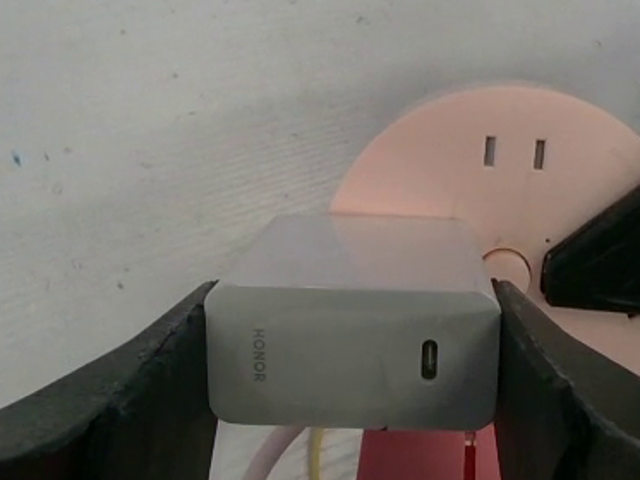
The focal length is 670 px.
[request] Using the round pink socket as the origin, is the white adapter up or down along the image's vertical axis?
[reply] Down.
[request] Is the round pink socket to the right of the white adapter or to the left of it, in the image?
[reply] Right.
